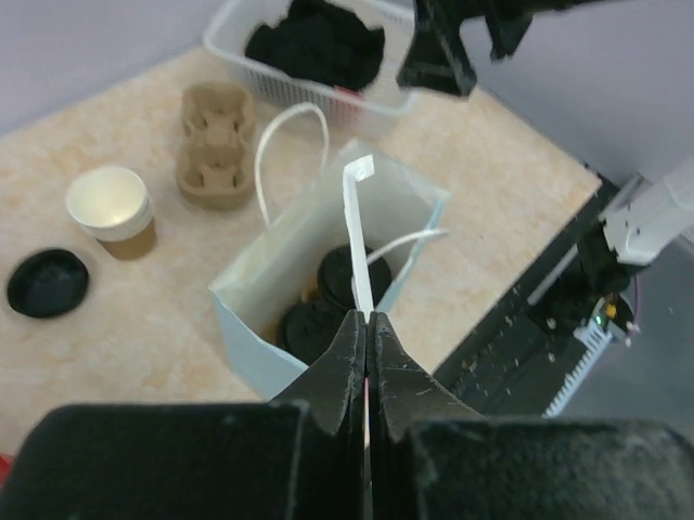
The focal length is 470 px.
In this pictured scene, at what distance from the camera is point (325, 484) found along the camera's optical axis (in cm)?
5.0

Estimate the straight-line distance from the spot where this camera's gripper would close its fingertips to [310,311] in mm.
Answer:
381

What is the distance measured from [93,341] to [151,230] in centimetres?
15.9

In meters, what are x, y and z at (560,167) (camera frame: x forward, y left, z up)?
(0.857, -0.399, 0.173)

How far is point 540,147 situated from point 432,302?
409mm

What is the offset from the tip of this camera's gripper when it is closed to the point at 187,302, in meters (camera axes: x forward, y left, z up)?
(0.496, 0.223, -0.039)

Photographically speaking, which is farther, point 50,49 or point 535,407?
point 50,49

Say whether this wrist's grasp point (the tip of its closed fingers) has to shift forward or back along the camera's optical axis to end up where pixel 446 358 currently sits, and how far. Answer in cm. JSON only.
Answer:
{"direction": "forward", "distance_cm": 50.8}

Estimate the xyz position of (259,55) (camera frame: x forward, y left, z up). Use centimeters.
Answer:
(77.5, 14.3, 33.6)

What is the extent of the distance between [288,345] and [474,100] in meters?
0.655

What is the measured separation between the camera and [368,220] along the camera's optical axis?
558 mm

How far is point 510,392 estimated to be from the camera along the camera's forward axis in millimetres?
639

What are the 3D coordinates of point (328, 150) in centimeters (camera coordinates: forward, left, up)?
(76.6, 3.0, 17.9)

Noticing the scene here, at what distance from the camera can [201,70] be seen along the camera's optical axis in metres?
0.850

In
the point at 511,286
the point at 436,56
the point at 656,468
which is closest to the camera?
the point at 656,468

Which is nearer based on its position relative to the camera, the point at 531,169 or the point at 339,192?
the point at 339,192

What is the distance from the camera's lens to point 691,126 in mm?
755

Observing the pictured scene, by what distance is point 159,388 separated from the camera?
1.936 feet

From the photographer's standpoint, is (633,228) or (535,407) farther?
(535,407)

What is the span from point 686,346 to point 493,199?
14.96 inches

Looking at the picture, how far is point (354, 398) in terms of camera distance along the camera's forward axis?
3.23 inches

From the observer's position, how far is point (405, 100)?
0.752 meters

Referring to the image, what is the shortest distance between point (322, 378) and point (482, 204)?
2.463 feet

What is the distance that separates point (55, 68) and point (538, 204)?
2.649 ft

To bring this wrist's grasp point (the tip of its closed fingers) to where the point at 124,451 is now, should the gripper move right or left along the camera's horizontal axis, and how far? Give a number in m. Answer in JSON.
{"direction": "left", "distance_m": 0.022}

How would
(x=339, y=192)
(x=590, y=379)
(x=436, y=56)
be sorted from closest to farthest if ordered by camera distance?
(x=436, y=56), (x=339, y=192), (x=590, y=379)

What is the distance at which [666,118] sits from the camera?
0.779m
